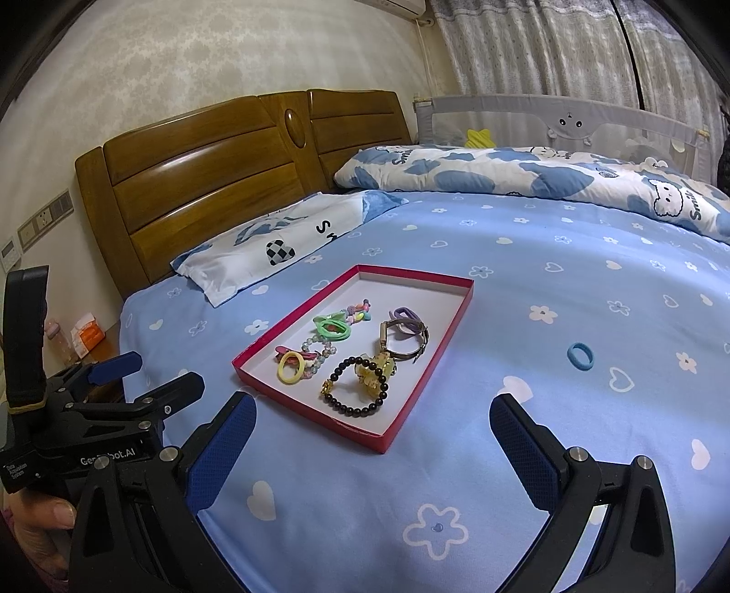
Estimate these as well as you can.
[request] Looking at this photo, what's the depth of the spot at column 273, row 166? I need it in inches. Tell me briefly.
[reply] I'd say 37.3in.
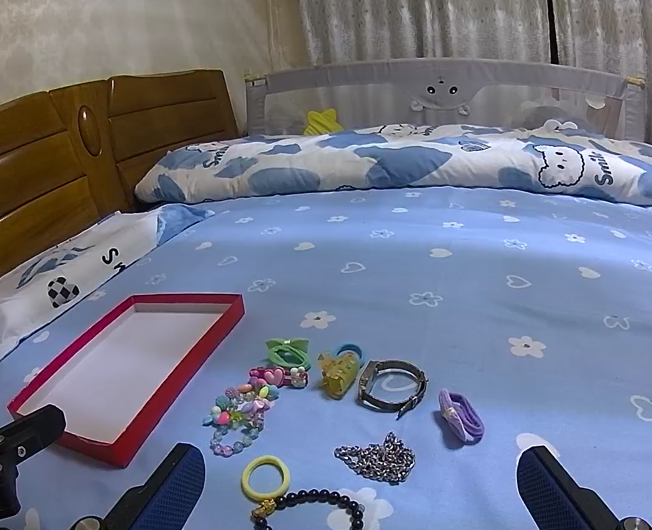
[request] Looking at this photo, what's the depth of the spot at column 478, row 135? I need it in inches. Tell me briefly.
[reply] I'd say 45.8in.
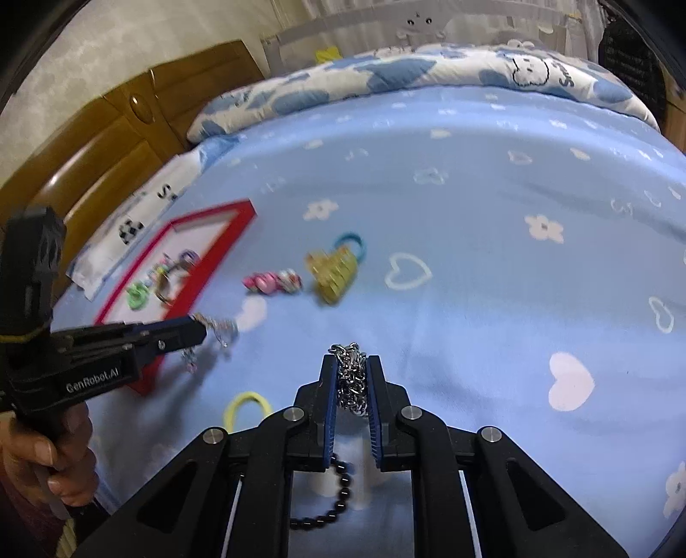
[request] Looking at this photo, what's the depth of the spot at column 400, row 156? I need it in inches. Tell me briefly.
[reply] I'd say 13.3in.
